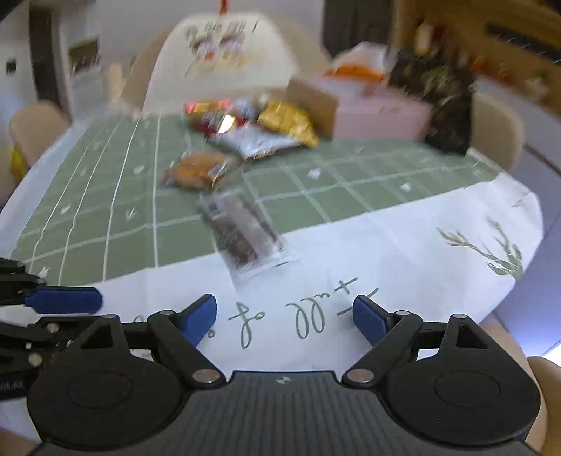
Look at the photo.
Operator: I want to know how far pixel [160, 328] is from the camera.
Robot: 2.9 inches
Operator: Depth to pixel [180, 250], please.
Robot: 7.8 inches
Operator: Range to pixel [178, 122]?
Robot: 16.5 inches
Operator: Pixel [254, 150] and pixel [341, 97]: distance?
Robot: 6.1 inches
Operator: How far back from the lens is pixel [341, 97]?
Robot: 12.8 inches
Operator: From where this photo was taken, how far away is pixel [254, 150]?
Robot: 11.6 inches
Operator: quick q: pixel [202, 26] under 10 inches from the cam? True or false?
Robot: false
